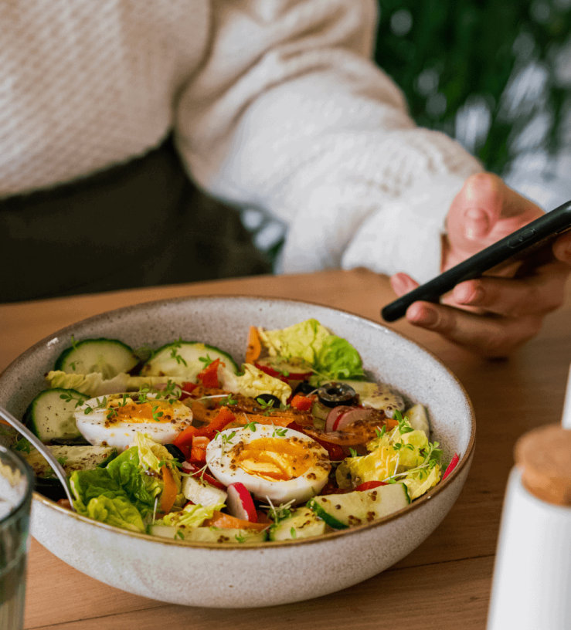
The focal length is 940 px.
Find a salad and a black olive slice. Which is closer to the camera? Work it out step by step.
Salad: pixel (231, 436), depth ≈ 41.7 cm
Black olive slice: pixel (336, 394), depth ≈ 47.0 cm
Depths: 41.7 < 47.0
Closer: salad
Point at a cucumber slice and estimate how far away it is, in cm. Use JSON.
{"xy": [207, 534], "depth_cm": 36.8}
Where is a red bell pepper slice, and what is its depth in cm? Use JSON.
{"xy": [204, 431], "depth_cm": 44.0}
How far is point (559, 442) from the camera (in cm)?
26.6
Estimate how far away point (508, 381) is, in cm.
53.0
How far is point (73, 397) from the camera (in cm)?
45.1
